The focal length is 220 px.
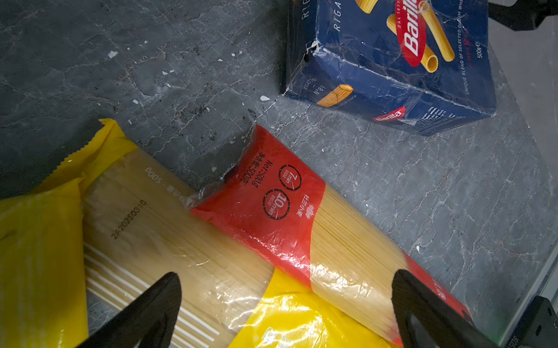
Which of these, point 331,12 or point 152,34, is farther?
point 152,34

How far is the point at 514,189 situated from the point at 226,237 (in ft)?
1.349

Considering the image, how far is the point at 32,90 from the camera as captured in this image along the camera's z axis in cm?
15.5

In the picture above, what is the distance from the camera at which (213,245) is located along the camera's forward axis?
0.156 metres

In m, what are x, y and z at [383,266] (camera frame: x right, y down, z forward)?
(0.089, 0.073, 0.186)

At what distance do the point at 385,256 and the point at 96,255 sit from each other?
21.2 cm

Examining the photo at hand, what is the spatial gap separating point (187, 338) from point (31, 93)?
18.9 cm

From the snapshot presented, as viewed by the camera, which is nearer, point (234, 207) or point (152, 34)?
point (234, 207)

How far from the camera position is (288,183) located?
17.1cm

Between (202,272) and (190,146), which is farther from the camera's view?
(190,146)

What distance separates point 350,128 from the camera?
0.230 m

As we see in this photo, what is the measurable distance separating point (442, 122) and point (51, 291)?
0.314 m

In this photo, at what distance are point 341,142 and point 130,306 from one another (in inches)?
7.95

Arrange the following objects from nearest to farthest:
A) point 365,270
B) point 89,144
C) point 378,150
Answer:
point 89,144
point 365,270
point 378,150

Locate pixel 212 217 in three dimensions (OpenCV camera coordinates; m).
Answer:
(-0.044, 0.026, 0.147)

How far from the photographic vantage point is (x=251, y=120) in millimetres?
199

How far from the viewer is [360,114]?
21.5 centimetres

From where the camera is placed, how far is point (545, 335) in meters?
0.266

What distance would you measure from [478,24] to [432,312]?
0.287 meters

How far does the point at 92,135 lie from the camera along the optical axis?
0.535 ft

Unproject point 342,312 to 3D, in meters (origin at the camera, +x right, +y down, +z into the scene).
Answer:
(0.053, 0.107, 0.185)

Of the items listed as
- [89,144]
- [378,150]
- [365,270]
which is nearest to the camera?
[89,144]

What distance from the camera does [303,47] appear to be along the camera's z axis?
0.154m
